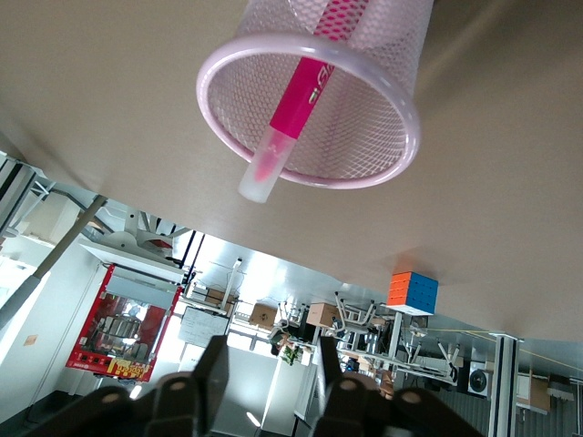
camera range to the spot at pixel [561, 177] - 10.8 inches
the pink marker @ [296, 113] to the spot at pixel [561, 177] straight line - 9.7 inches
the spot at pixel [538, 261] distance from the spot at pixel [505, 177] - 8.2 inches
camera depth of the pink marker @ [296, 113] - 5.7 inches
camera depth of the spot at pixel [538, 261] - 17.2 inches
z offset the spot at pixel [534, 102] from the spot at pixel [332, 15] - 4.3 inches
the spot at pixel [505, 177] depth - 11.6 inches
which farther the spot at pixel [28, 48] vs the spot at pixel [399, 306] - the spot at pixel [399, 306]
